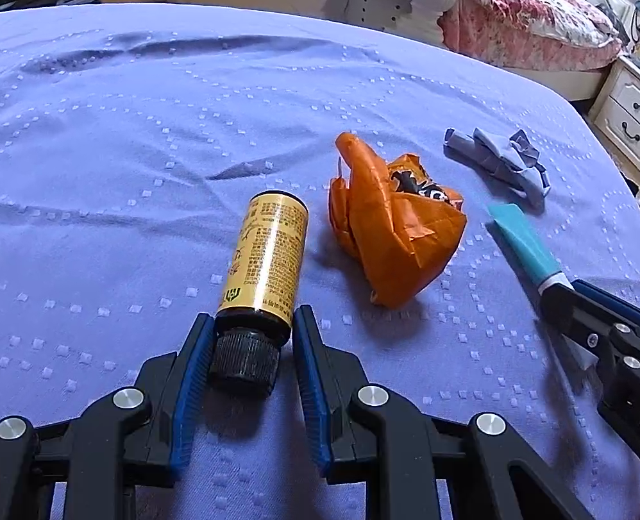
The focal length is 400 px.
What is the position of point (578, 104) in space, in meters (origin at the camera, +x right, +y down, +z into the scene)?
(1.433, -0.767, 1.664)

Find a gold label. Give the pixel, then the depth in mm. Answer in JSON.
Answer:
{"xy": [266, 260], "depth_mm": 122}

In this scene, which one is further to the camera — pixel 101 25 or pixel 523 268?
pixel 101 25

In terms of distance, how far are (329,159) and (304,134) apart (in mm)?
22

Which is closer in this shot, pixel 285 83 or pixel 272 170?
pixel 272 170

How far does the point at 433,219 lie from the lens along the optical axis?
12.9cm

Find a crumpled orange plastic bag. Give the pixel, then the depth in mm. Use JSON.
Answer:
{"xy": [388, 225], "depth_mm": 129}

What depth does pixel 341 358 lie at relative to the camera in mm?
97

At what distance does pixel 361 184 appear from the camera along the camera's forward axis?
0.140 m

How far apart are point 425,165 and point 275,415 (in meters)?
0.154

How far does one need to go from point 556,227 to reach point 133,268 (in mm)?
223

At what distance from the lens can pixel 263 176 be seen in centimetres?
17.6

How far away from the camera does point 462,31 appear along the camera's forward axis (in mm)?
662

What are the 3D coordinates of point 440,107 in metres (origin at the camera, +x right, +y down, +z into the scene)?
(0.089, -0.104, 0.255)

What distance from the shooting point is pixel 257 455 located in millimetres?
107

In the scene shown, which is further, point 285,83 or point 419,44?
point 419,44

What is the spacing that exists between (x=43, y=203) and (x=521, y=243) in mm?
221

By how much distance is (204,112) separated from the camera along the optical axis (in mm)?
197

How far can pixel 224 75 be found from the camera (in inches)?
8.81
